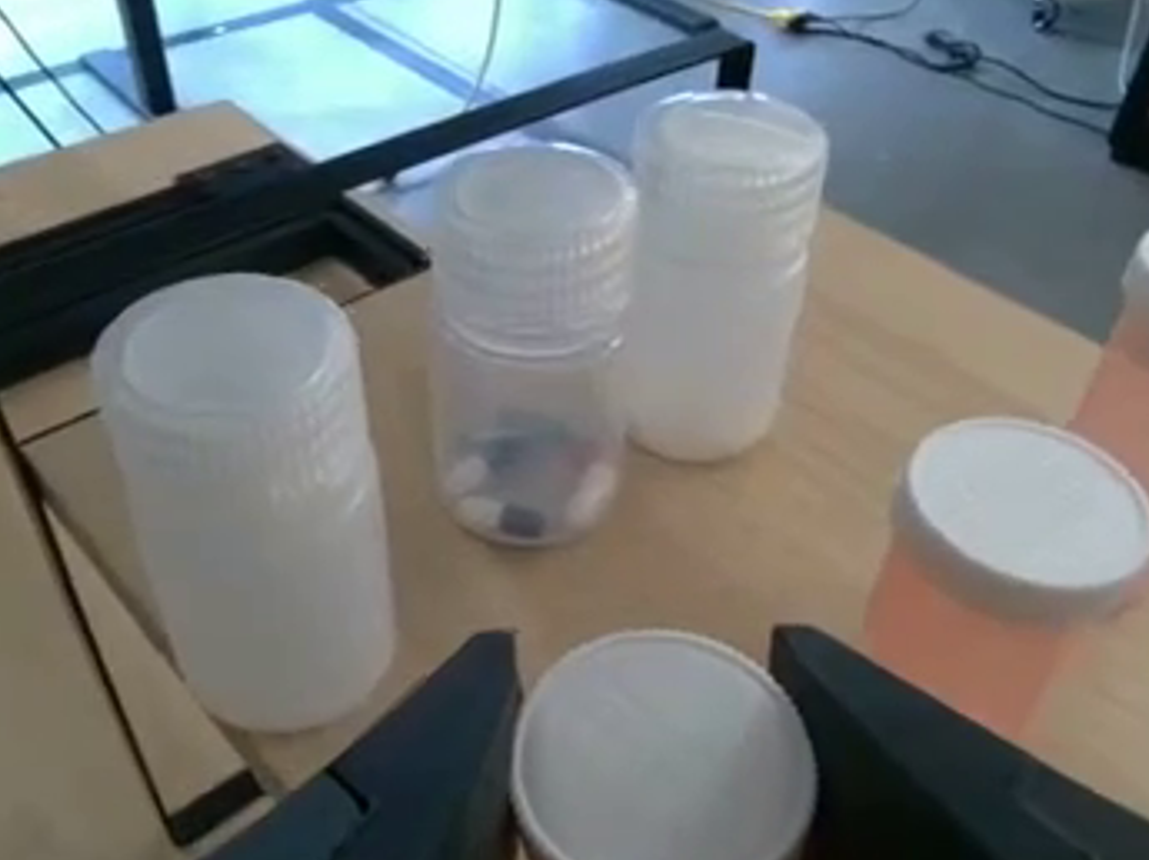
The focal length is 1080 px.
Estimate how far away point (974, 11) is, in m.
2.987
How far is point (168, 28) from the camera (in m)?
2.775
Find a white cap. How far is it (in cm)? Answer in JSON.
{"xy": [661, 765], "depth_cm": 9.0}
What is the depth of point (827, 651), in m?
0.100
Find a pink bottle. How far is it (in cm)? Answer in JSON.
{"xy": [1017, 558], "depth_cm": 11.1}
